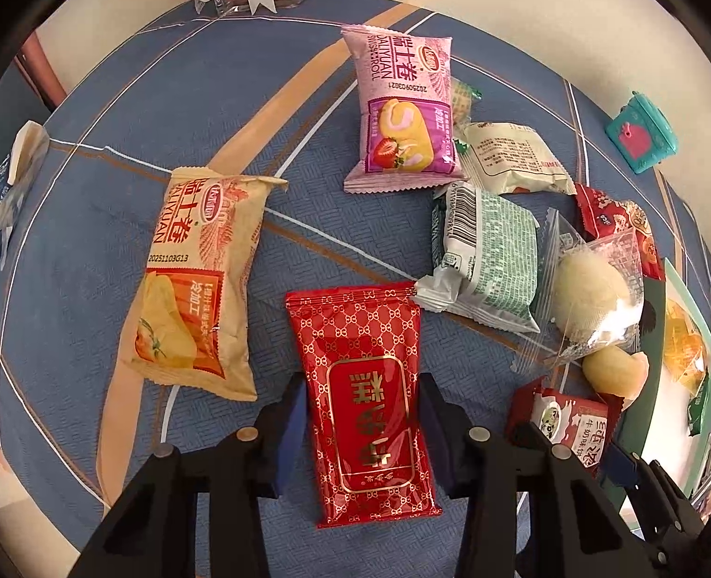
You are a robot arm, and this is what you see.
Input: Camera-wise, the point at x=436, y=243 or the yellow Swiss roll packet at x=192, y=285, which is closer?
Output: The yellow Swiss roll packet at x=192, y=285
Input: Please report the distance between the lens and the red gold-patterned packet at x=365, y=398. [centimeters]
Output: 10.6 centimeters
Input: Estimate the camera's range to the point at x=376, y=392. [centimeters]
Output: 10.6 centimeters
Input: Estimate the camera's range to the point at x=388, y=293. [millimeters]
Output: 118 millimeters
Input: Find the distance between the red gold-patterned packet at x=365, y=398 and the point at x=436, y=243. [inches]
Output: 3.0 inches
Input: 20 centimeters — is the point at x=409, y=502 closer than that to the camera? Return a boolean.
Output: True
